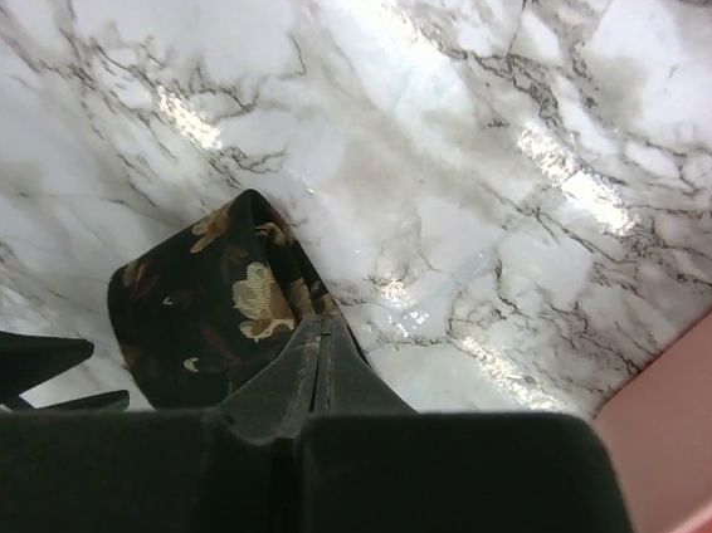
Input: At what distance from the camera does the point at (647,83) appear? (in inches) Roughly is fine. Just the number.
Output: 8
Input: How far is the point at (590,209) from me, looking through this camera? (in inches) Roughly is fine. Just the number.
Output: 8
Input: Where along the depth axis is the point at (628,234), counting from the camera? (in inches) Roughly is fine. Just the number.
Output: 8
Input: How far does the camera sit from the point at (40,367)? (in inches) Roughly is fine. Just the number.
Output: 9
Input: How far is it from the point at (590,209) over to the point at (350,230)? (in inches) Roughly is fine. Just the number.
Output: 4
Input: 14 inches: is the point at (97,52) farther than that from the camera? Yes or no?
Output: no
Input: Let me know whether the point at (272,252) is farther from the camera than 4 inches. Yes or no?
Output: yes
